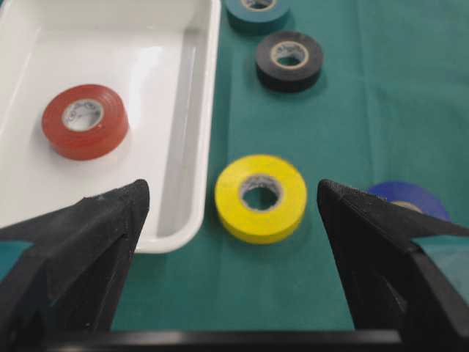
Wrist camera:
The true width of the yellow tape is 0.074 m.
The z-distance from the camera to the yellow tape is 0.367 m.
